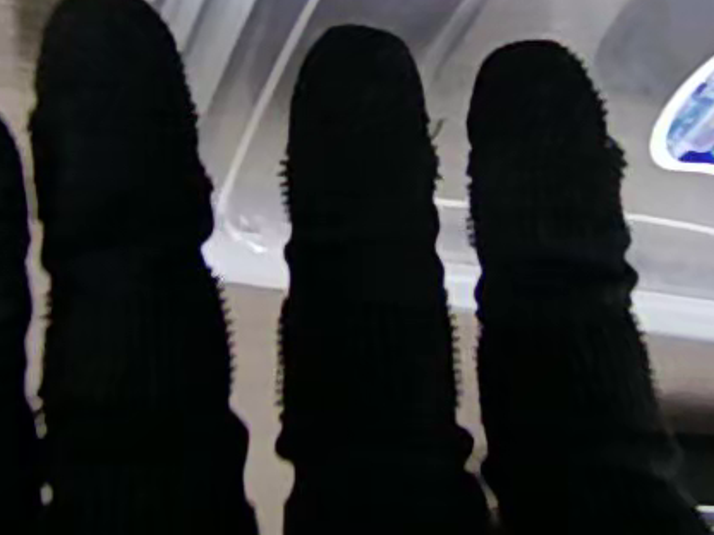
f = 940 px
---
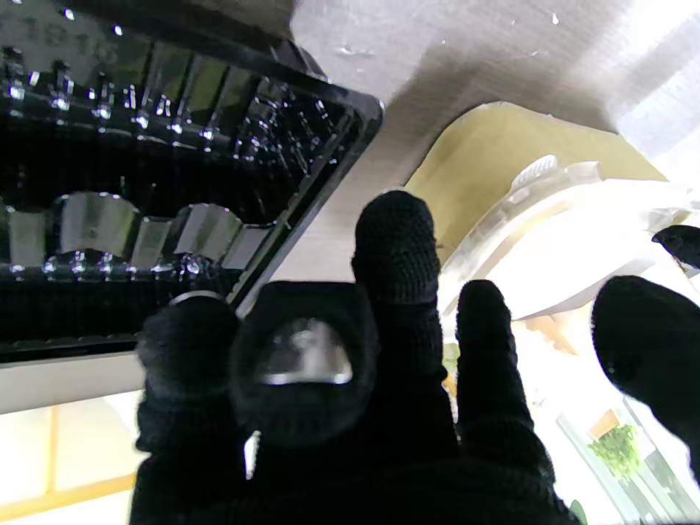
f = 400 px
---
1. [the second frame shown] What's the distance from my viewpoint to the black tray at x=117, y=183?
around 0.12 m
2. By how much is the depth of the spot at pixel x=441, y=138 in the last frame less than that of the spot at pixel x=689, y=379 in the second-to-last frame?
0.08 m
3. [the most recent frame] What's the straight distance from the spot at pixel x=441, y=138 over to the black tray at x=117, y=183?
around 0.13 m
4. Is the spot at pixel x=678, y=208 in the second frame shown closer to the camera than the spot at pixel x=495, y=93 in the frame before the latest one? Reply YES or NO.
NO
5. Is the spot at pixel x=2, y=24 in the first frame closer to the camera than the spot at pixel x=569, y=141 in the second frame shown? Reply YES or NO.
YES
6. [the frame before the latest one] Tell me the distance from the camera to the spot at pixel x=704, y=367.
around 0.26 m
